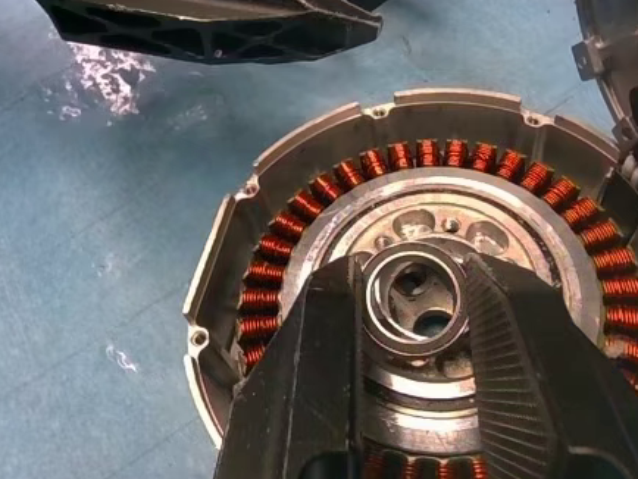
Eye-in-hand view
> Is the spot at pixel (218, 81) farther from the camera than the spot at pixel (413, 451)?
A) Yes B) No
A
> How far from the spot at pixel (105, 272) is the spot at pixel (6, 303)?
A) 2.8 cm B) 1.8 cm C) 1.1 cm
A
> Does the spot at pixel (6, 303) fall at a range of less than 40 cm from the camera?
A) No B) Yes
B
> Pick the farther one: the spot at pixel (537, 460) or the spot at pixel (105, 272).
A) the spot at pixel (537, 460) B) the spot at pixel (105, 272)
B
> Calculate the distance from the spot at pixel (537, 460) to the spot at pixel (90, 232).
A) 8.8 cm B) 5.4 cm C) 3.3 cm D) 14.4 cm
D
